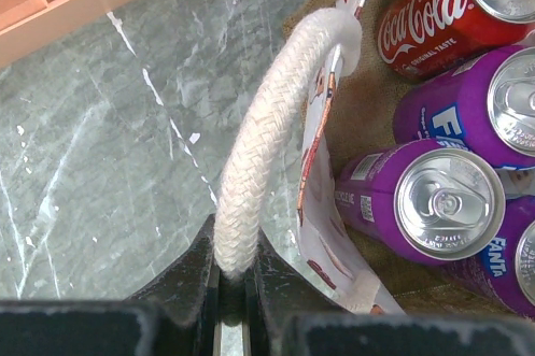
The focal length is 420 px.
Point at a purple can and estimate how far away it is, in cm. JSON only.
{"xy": [425, 197], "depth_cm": 20.2}
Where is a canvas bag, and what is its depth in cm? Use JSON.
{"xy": [367, 96], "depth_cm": 31.3}
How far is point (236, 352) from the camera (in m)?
0.314
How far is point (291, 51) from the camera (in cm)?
9.6
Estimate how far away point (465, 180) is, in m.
0.201
